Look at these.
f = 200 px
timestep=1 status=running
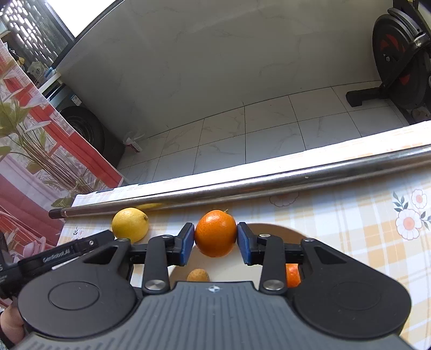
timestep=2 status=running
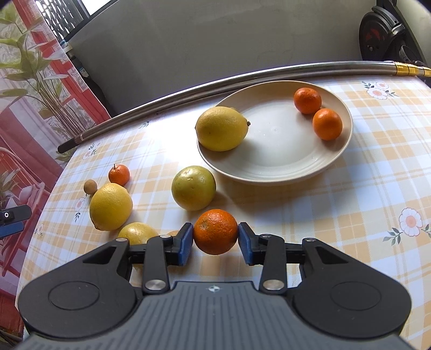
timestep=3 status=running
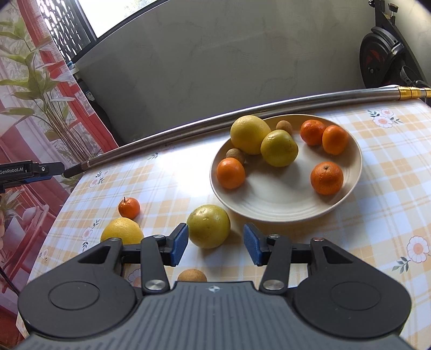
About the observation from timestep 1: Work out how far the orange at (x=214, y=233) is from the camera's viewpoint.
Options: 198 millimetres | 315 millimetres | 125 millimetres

125 millimetres

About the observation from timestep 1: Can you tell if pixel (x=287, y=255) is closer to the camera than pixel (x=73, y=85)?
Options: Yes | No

Yes

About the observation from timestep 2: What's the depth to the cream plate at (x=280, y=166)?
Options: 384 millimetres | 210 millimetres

210 millimetres

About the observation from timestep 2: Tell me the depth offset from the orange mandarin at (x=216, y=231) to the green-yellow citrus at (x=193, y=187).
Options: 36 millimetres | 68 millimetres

68 millimetres

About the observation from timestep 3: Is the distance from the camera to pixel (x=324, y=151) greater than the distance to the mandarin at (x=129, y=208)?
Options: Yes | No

No

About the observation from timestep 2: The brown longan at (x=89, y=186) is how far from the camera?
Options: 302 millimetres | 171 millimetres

302 millimetres

